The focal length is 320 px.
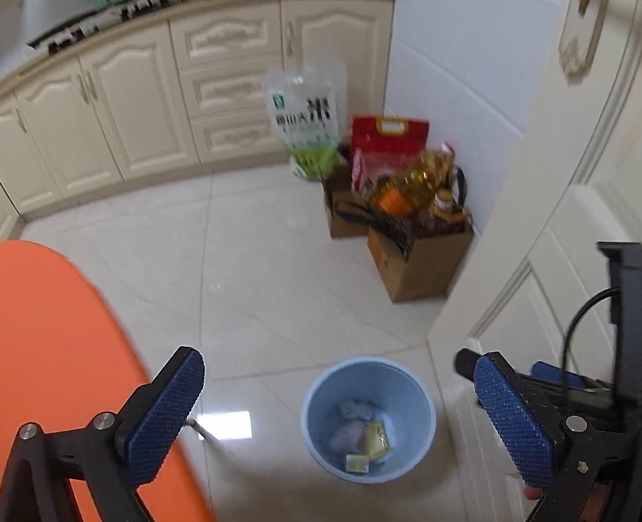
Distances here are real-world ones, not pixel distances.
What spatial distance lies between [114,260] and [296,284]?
2.518 feet

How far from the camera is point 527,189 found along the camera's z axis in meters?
0.410

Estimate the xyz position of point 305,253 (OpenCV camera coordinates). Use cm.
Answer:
(-5.4, -2.5, 117.3)

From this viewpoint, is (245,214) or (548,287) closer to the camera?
(548,287)

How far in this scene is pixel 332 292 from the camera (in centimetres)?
107.1

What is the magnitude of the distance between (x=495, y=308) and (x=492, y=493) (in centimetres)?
42.5

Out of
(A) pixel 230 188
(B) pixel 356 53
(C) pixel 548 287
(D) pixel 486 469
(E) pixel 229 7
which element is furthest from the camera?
(A) pixel 230 188

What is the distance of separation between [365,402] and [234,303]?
1.719 ft

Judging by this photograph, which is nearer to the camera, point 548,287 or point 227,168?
point 548,287

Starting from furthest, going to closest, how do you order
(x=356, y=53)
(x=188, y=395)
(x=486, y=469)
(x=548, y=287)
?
1. (x=356, y=53)
2. (x=486, y=469)
3. (x=548, y=287)
4. (x=188, y=395)

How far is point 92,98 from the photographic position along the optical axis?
100.7cm

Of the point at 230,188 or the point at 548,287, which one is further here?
the point at 230,188

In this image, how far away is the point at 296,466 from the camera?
0.740 m

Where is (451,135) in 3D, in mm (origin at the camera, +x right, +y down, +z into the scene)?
(352, -345, 816)

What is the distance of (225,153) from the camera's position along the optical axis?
4.518 ft

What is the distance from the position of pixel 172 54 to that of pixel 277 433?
1303 mm

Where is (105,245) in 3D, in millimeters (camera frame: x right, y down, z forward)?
(-927, -66, 1223)

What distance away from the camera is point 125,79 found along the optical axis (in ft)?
3.268

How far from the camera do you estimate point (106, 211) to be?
1.365 m

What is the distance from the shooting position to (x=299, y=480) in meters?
0.715

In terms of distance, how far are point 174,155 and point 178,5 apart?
0.662 m

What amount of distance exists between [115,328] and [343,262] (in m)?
0.979

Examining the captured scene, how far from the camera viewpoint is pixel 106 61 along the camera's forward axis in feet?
2.986
